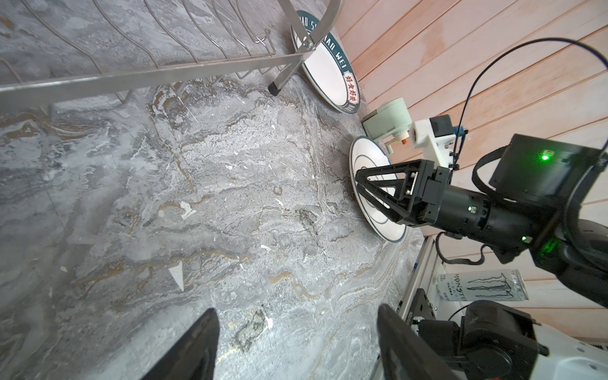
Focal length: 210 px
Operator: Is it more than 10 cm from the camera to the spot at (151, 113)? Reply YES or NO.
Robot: YES
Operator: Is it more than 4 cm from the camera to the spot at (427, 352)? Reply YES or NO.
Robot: YES
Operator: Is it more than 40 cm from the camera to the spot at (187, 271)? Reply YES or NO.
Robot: NO
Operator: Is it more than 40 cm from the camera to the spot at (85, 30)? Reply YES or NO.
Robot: NO
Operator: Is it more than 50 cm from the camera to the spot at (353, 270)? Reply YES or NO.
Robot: NO
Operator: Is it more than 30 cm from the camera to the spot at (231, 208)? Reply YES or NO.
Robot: NO
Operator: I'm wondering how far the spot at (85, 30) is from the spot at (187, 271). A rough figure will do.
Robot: 20 cm
